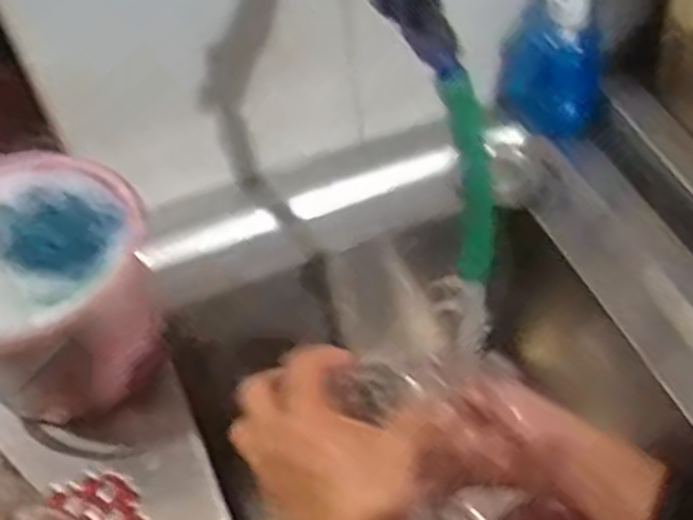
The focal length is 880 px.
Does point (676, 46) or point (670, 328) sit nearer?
point (670, 328)

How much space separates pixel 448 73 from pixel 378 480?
222 millimetres

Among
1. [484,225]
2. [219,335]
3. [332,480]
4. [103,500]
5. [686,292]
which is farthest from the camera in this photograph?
[219,335]

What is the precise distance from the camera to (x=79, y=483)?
0.67m

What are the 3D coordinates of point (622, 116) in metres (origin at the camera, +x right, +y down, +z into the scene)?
(0.270, -0.141, 0.841)

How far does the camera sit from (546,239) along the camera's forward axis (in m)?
0.81

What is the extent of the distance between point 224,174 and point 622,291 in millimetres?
372

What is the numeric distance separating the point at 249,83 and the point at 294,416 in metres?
0.37

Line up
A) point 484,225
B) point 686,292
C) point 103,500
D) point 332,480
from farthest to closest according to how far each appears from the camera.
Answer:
point 686,292 > point 103,500 > point 484,225 > point 332,480

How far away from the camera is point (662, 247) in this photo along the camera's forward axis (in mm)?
767

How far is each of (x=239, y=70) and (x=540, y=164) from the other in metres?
0.30

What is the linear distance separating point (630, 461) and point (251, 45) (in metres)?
0.44

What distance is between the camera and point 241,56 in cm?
74.2

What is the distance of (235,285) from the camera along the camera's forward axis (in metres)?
0.80

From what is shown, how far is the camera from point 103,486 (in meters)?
0.67

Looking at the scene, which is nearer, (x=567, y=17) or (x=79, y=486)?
(x=79, y=486)

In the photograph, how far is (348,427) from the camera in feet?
1.55

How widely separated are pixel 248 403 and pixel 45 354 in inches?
7.79

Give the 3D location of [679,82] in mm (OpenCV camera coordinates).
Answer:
(343, -184, 877)

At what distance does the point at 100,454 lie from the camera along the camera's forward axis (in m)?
0.69

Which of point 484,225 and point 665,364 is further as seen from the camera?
point 665,364

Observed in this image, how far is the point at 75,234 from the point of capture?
2.156 feet

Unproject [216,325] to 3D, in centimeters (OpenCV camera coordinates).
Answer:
(-11.5, 6.0, 81.1)
